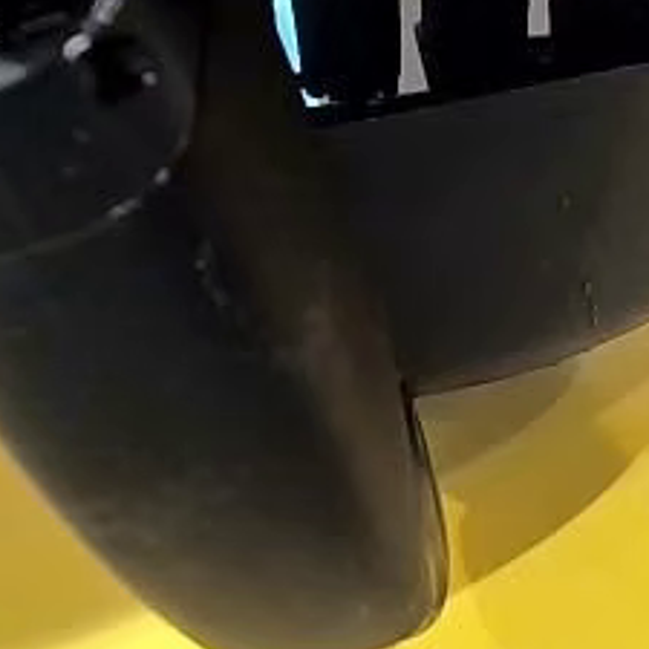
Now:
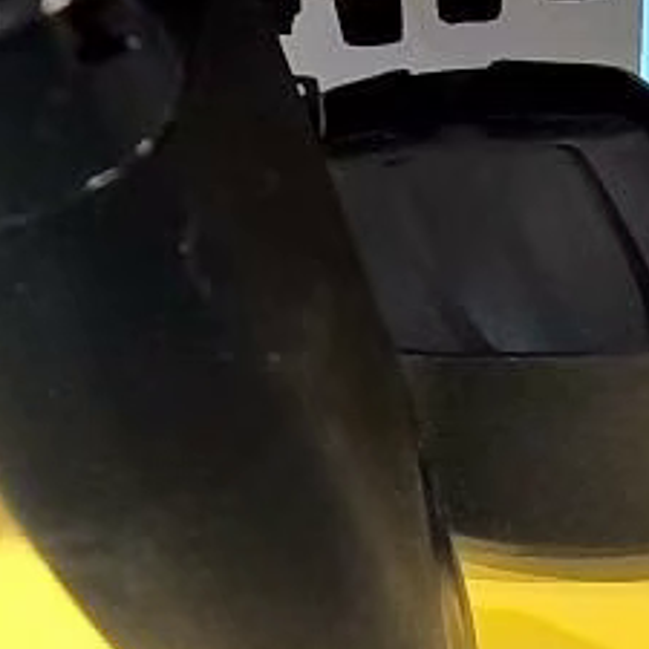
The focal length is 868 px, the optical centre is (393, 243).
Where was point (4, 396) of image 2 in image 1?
on the gripper
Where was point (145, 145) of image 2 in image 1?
on the gripper
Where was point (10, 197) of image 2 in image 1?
on the gripper
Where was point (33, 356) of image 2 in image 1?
on the gripper
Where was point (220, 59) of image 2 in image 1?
on the gripper
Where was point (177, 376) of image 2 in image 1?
on the gripper
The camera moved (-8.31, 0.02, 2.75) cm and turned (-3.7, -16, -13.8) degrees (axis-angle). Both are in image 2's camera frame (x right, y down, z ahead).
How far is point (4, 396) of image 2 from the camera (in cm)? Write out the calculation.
Match in image 1: it moves with the camera, so can't triangulate
Depth ≈ 5.8 cm
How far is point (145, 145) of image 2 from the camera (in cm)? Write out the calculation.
Match in image 1: it moves with the camera, so can't triangulate
Depth ≈ 5.3 cm
